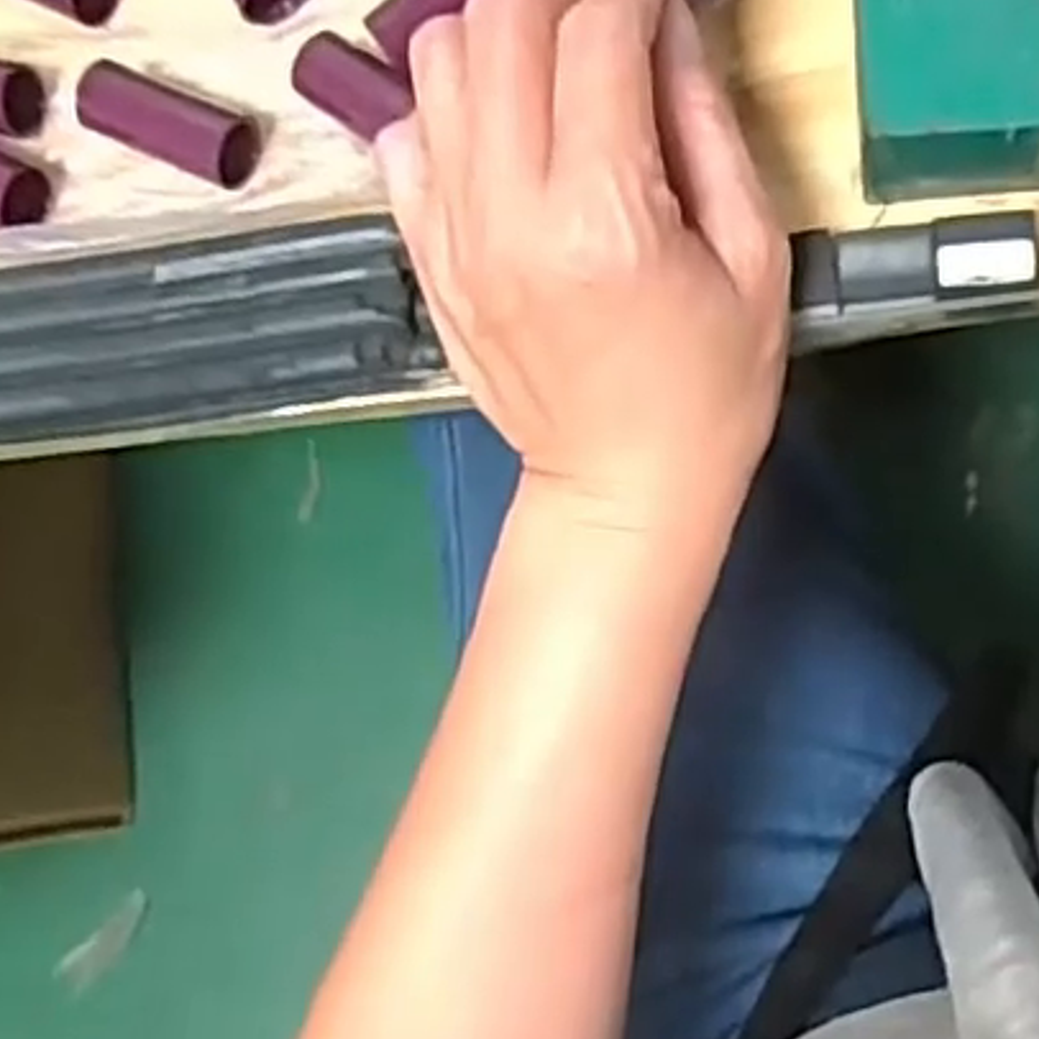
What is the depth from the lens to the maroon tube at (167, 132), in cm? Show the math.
Opposite edges: (77, 83), (257, 162)
Physical size across the view ≈ 5.5 cm
Size in pixels = √((257 - 77)² + (162 - 83)²) = 197 px
Focal length ≈ 1460 px
Depth = focal length × physical size / size in pixels = 1460 × 5.5 / 197 = 40.8 cm
